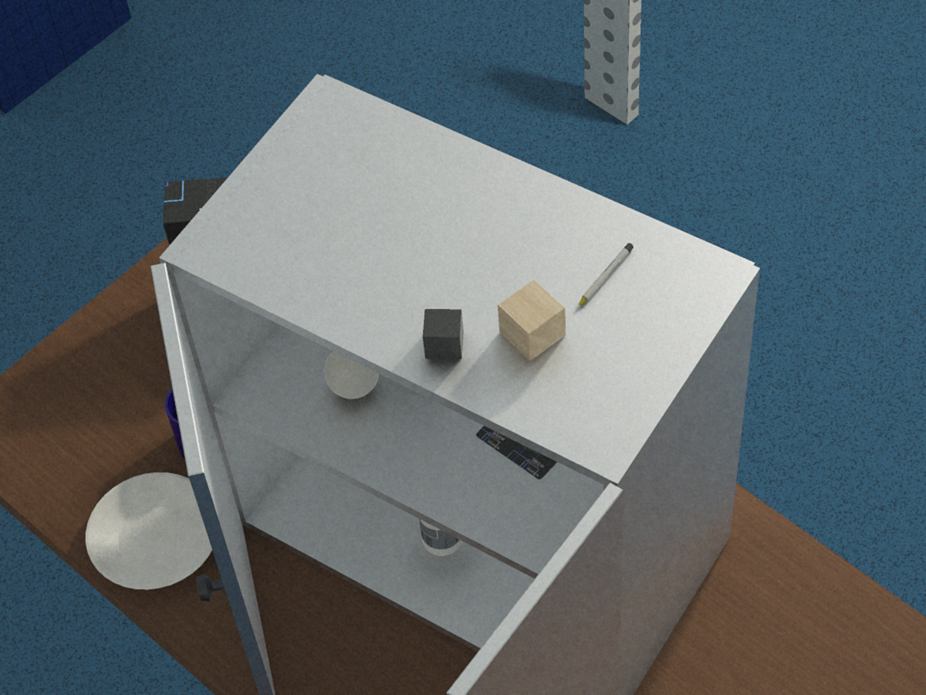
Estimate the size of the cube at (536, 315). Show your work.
Actual size ≈ 5.9 cm
Endpoints: (506, 338), (557, 301)
Size in pixels = √((557 − 506)² + (338 − 301)²) = 63 px
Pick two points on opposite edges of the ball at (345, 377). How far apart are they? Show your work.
Actual size ≈ 5.2 cm
Endpoints: (325, 367), (370, 390)
Size in pixels = √((370 − 325)² + (390 − 367)²) = 51 px
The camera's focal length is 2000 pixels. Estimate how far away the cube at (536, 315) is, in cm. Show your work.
Depth = focal length × actual size / size in pixels = 2000 × 5.9 / 63 = 187.3 cm
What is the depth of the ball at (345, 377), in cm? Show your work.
Depth = focal length × actual size / size in pixels = 2000 × 5.2 / 51 = 203.9 cm
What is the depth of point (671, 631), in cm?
219.1
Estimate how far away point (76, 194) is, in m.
3.796
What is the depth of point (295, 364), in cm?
210.9
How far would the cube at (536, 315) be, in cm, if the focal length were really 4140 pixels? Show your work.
Depth = focal length × actual size / size in pixels = 4140 × 5.9 / 63 = 387.7 cm
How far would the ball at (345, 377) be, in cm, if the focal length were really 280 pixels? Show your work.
Depth = focal length × actual size / size in pixels = 280 × 5.2 / 51 = 28.5 cm
